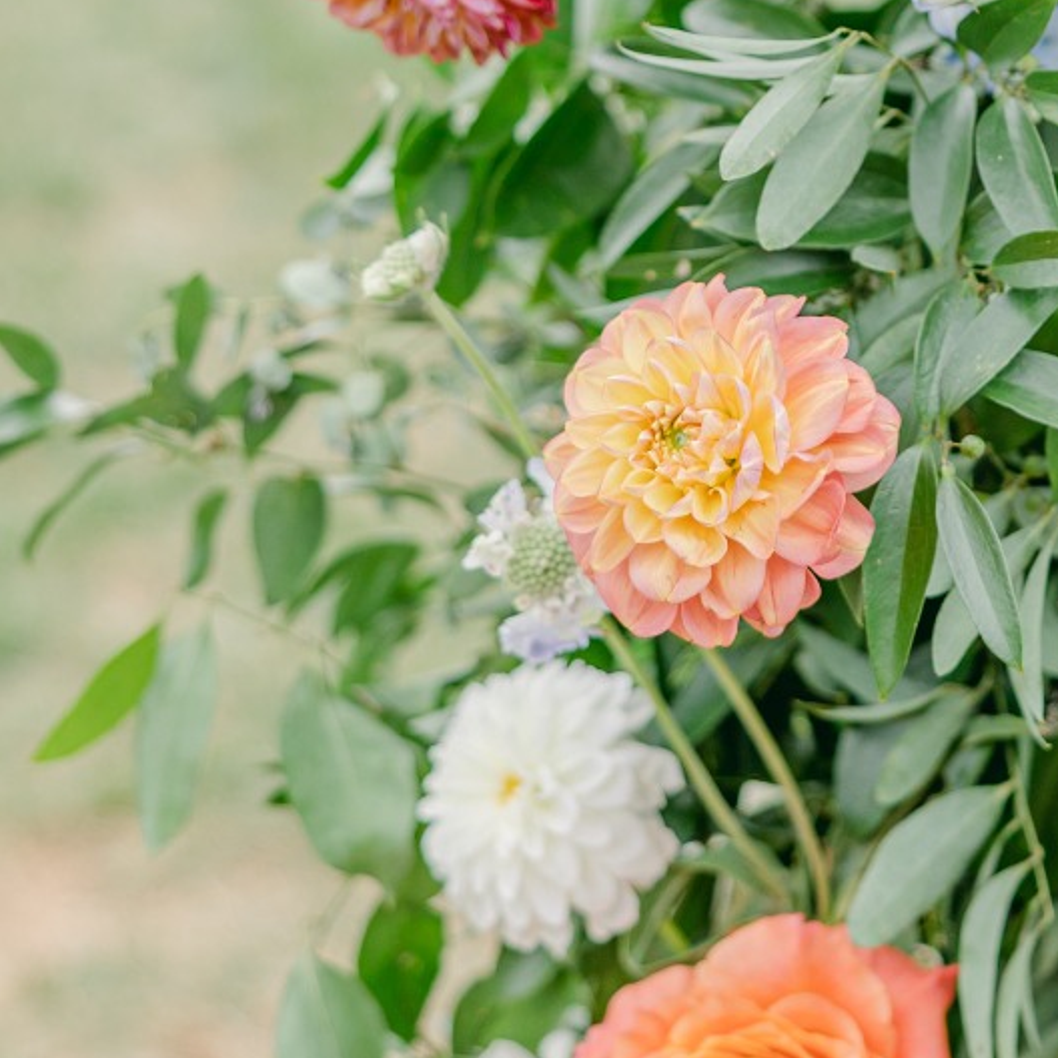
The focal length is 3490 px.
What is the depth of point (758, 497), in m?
0.72
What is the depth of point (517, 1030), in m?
0.89
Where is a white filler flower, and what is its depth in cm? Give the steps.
Location: (550, 806)
Opposite edges: (532, 946), (564, 662)
Span in the image = √((564 - 532)² + (946 - 662)²) = 286 px
Real span ≈ 6.8 cm
Depth = focal length × real span / span in the image = 3490 × 6.8 / 286 = 83.0 cm
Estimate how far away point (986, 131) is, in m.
0.75
